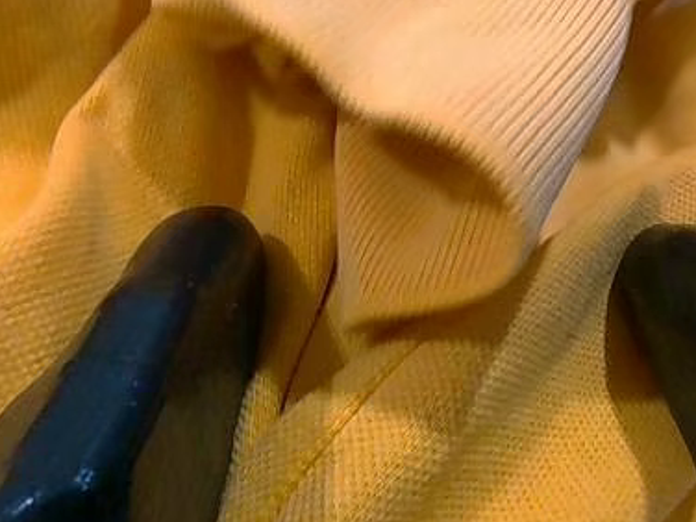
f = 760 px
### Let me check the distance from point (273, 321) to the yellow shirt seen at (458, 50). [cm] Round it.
4

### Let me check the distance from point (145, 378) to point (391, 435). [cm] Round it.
3

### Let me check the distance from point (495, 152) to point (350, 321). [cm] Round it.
3

